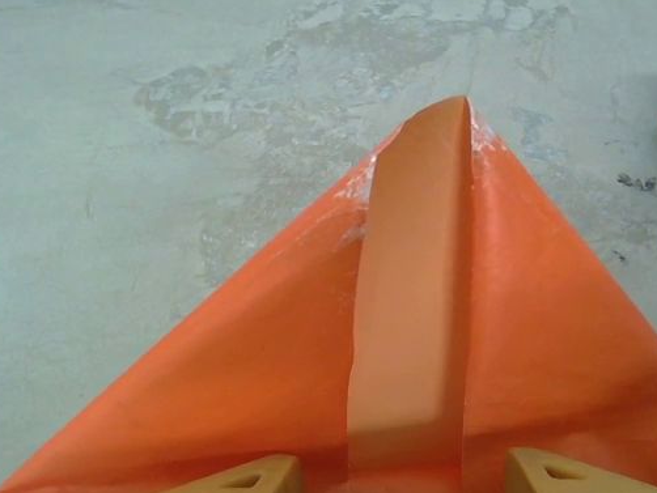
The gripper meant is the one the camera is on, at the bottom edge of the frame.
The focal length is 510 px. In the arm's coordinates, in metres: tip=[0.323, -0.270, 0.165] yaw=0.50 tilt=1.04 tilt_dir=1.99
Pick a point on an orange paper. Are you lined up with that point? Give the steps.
Orange paper: pixel (428, 327)
Spot straight below the gripper: (398, 475)
Error right in the image: about 0.002 m
Error up in the image: about 0.021 m
Image right, in the arm's axes = (cos(yaw), sin(yaw)) = (cos(0.50), sin(0.50)) = (0.878, 0.479)
Image up, in the arm's axes = (-sin(yaw), cos(yaw)) = (-0.479, 0.878)
Move = error right * image right + error up * image up = 0.002 * (0.878, 0.479) + 0.021 * (-0.479, 0.878) = (-0.008, 0.019) m
New position = tip + move = (0.323, -0.270) + (-0.008, 0.019) = (0.315, -0.251) m
Length of the move = sqrt((-0.008)^2 + 0.019^2) = 0.021 m
Lined up (within 0.02 m)? 0.021 >= 0.02, so no
